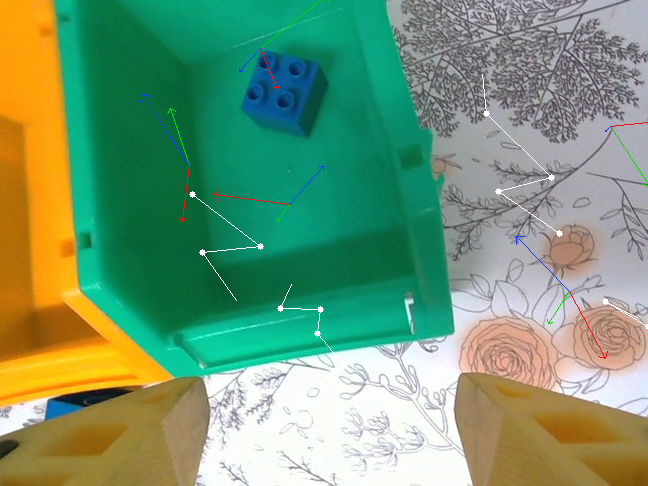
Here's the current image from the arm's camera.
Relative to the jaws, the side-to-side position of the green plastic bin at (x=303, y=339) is 0.4 inches left.
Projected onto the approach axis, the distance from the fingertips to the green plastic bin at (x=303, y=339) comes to 2.2 inches.
